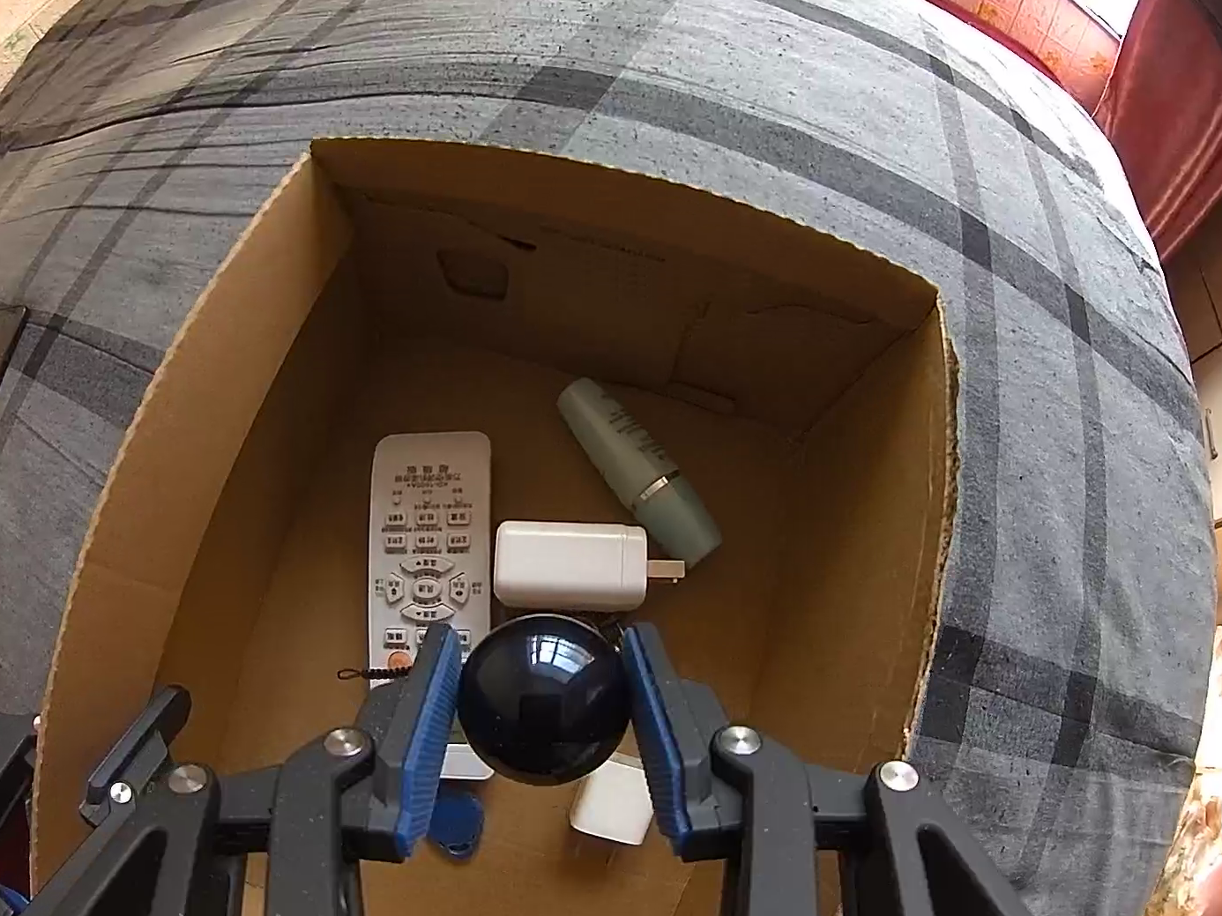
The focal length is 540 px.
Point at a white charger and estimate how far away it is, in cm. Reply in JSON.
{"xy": [545, 562], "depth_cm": 17.5}
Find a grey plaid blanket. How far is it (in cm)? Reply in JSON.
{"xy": [761, 71], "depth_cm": 30.3}
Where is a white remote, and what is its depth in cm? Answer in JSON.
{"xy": [428, 541], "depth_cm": 19.7}
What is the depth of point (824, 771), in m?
0.07
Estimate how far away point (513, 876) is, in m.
0.18
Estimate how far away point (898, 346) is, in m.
0.15
